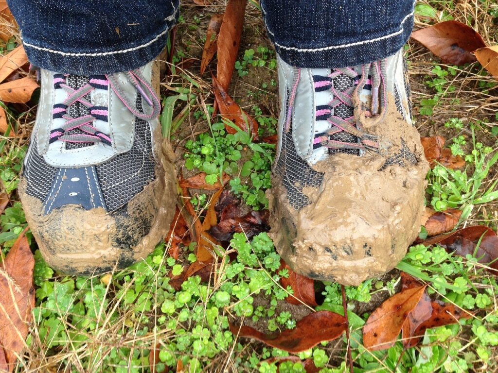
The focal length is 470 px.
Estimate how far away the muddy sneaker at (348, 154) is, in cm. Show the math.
Edge pixels: (348, 67), (348, 286)
Physical span across the line of sight ≈ 15.0 cm
Span in pixels = 286 - 67 = 219 px
Distance = focal length × physical span / span in pixels = 470 × 15.0 / 219 = 32.2 cm
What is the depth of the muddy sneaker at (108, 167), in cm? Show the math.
Edge pixels: (97, 75), (97, 274)
Physical span across the line of sight ≈ 14.1 cm
Span in pixels = 274 - 75 = 199 px
Distance = focal length × physical span / span in pixels = 470 × 14.1 / 199 = 33.3 cm
